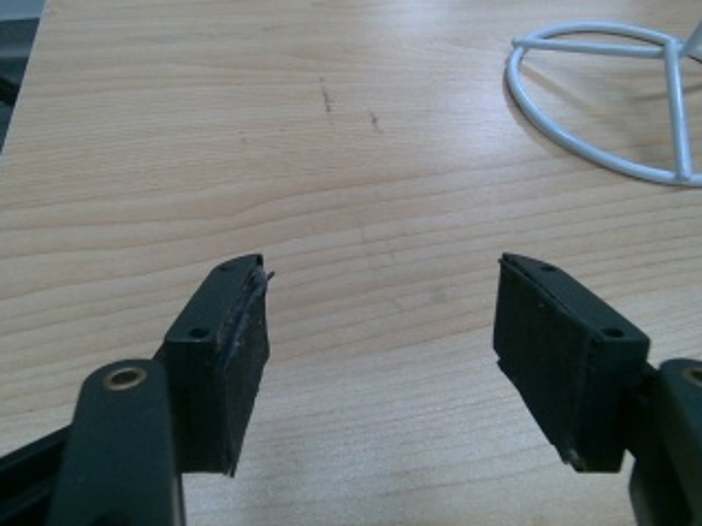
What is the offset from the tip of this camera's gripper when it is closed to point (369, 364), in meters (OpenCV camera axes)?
(0.001, 0.026, 0.044)

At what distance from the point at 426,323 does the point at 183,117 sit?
0.152 m

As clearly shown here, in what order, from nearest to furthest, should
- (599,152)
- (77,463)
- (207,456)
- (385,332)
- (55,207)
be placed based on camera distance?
(77,463) → (207,456) → (385,332) → (55,207) → (599,152)

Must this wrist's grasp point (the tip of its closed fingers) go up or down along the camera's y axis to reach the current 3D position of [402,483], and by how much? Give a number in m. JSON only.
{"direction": "down", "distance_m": 0.055}

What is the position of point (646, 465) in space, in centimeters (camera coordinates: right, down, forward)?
(4.1, 2.8, 6.8)

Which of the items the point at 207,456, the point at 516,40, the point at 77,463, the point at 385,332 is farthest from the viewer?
the point at 516,40

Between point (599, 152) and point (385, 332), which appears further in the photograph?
point (599, 152)

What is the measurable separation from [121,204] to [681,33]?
339mm

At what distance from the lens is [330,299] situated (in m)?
0.171

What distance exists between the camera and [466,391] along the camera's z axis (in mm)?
155

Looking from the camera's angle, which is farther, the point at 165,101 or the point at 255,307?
the point at 165,101

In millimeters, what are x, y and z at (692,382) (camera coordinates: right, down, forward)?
(46, 16, 66)

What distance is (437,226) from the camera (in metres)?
0.195

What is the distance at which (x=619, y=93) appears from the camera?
0.259 meters

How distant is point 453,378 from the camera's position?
0.157 metres

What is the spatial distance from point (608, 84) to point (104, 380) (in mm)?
288

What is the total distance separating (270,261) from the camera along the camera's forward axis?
0.179m

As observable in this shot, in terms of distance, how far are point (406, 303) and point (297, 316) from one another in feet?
0.130

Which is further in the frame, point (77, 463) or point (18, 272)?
point (18, 272)

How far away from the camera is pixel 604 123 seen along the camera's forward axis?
0.242 m

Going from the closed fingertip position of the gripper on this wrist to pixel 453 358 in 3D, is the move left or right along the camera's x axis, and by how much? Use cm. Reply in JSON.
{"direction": "right", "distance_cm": 2.9}

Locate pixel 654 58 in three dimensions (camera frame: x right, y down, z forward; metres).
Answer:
(0.164, -0.111, 0.263)

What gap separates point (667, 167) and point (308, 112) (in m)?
0.171

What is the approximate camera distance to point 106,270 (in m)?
0.172

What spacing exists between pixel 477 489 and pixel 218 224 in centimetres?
13.0

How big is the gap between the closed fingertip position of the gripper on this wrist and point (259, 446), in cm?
6.2

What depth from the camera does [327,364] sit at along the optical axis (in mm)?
157
